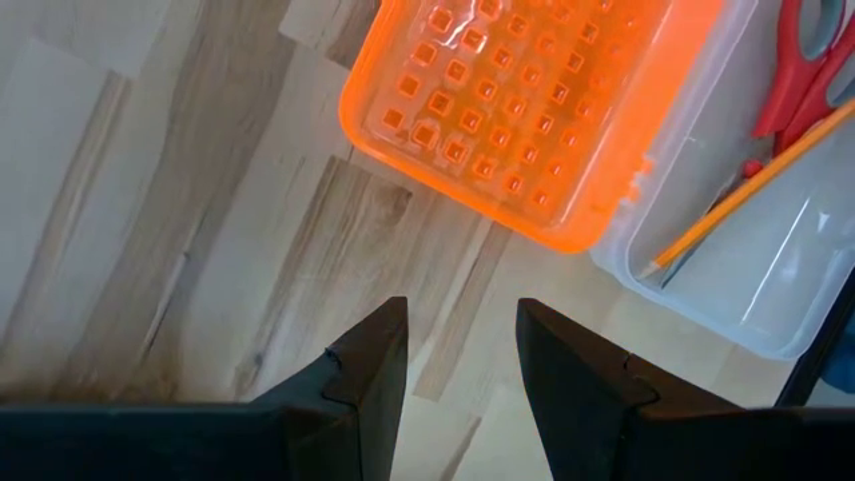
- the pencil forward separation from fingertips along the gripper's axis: 14.1 cm.
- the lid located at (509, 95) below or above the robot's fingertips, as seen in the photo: Above.
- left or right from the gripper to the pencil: Right.
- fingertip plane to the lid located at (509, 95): 13.1 cm.
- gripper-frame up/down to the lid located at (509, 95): Up 5.2 cm.
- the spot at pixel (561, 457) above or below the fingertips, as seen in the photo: Below.
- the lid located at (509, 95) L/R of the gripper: Right.
